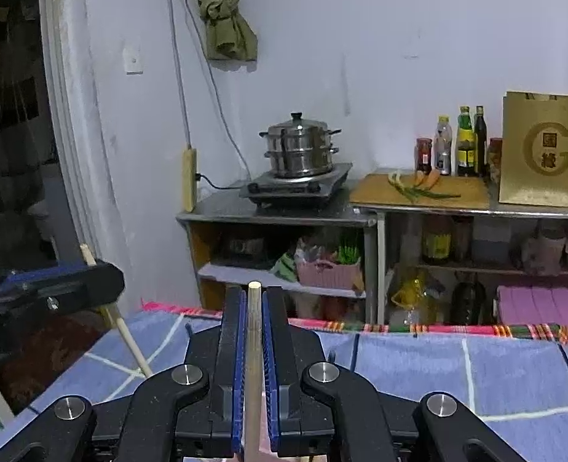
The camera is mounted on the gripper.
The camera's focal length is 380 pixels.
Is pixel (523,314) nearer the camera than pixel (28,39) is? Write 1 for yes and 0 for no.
1
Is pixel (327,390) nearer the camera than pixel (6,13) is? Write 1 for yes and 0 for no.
1
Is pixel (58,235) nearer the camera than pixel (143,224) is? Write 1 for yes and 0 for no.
0
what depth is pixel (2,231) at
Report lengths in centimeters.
271cm
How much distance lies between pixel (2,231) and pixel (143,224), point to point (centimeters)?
249cm
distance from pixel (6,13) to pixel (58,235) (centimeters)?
190cm
